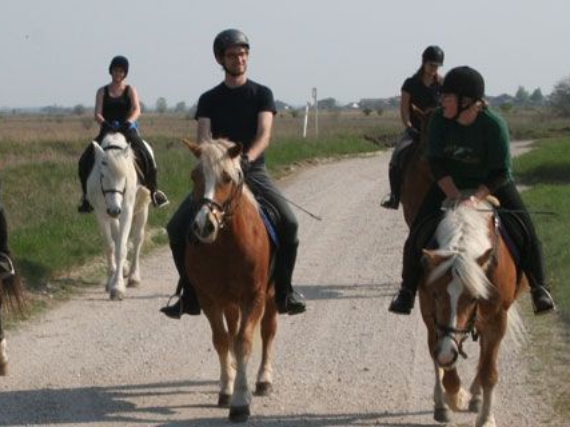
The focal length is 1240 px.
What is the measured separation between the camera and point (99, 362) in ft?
30.5

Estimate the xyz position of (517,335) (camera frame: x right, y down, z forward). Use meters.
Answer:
(1.62, 0.86, 8.90)

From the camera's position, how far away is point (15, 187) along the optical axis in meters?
23.0

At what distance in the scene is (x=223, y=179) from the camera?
7.40m

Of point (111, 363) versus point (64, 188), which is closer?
point (111, 363)

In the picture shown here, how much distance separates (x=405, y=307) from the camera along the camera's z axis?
7.57 metres

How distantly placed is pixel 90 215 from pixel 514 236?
36.2 feet

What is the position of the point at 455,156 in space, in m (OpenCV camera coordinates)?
(1.03, -0.35, 7.71)

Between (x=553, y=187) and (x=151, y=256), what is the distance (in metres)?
11.9

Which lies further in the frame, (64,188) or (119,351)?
(64,188)

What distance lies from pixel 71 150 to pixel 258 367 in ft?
107

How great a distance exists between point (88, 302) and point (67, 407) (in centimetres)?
431

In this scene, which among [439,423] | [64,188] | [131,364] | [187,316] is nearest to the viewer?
[439,423]

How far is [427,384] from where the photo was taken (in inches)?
339

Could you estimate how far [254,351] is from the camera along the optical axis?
8.48 metres

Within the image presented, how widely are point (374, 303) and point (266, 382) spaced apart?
406cm

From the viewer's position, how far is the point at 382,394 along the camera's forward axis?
837 centimetres

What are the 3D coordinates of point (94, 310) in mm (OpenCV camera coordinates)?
(-1810, 921, 11681)

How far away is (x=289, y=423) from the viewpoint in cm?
757

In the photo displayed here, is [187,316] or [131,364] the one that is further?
[187,316]

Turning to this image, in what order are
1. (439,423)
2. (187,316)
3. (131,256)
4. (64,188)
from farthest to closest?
1. (64,188)
2. (131,256)
3. (187,316)
4. (439,423)

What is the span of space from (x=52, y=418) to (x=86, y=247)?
294 inches

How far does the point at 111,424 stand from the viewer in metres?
7.49
